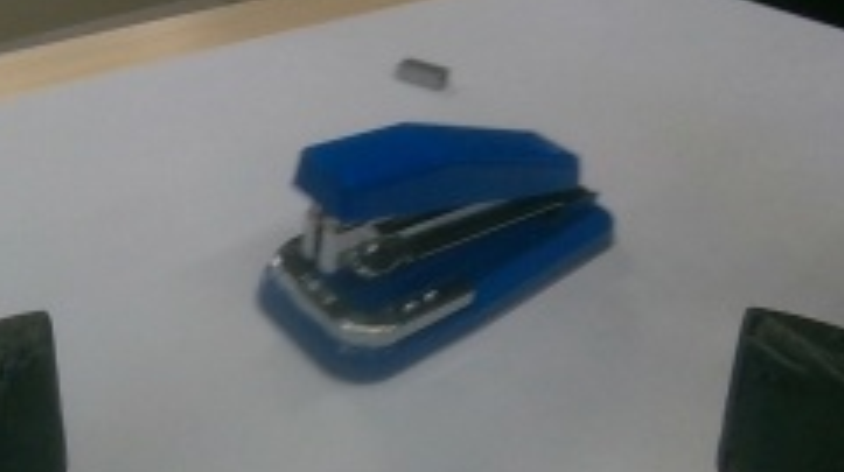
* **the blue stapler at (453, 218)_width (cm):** 7.1
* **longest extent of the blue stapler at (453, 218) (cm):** 11.2
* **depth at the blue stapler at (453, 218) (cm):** 24.4
